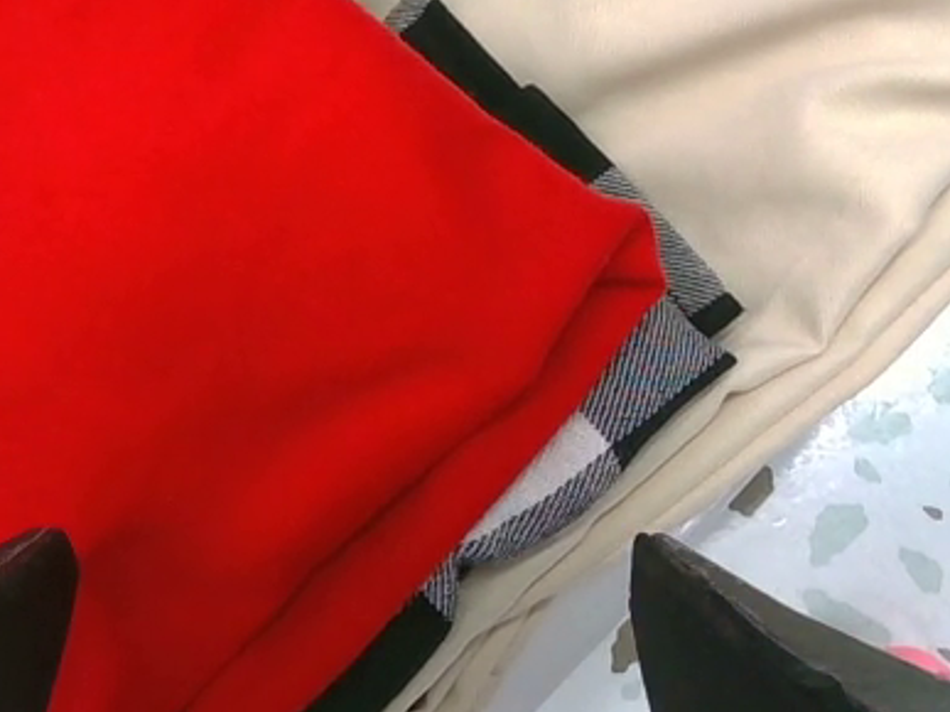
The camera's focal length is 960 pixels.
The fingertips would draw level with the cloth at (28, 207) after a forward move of 53 mm.
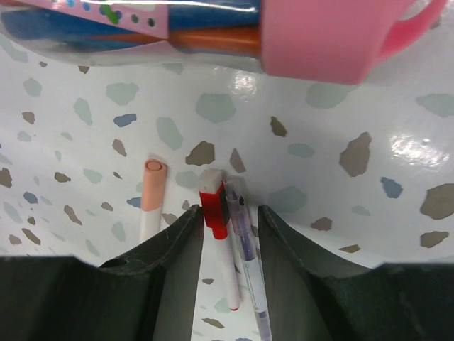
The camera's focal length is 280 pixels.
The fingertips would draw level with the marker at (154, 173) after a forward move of 16 mm.
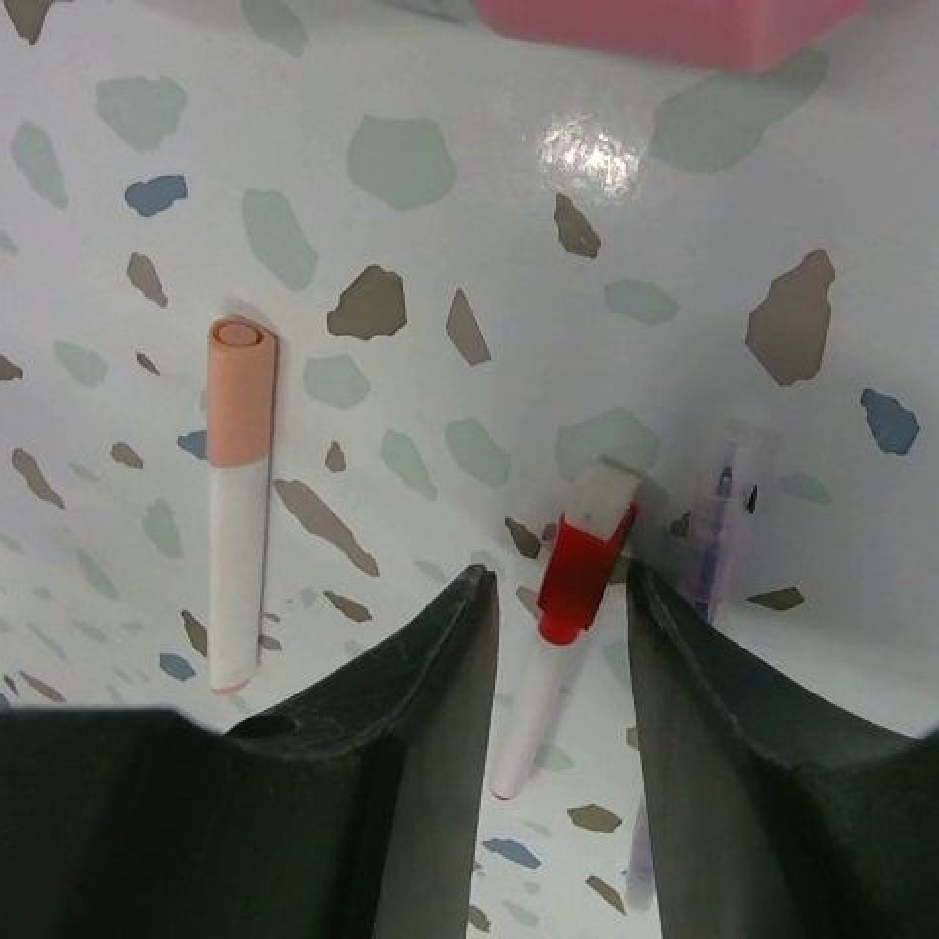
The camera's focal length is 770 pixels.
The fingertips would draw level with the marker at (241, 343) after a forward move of 31 mm.
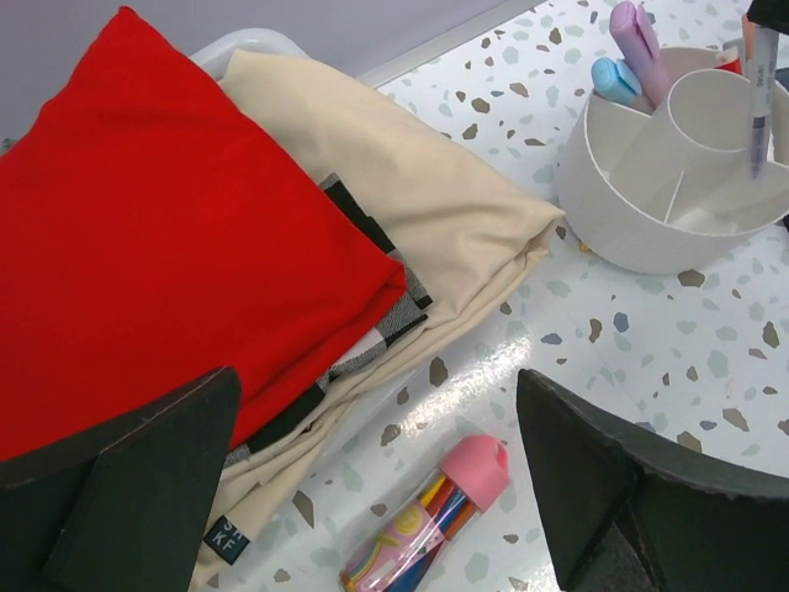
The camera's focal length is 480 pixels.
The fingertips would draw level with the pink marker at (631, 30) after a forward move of 239 mm.
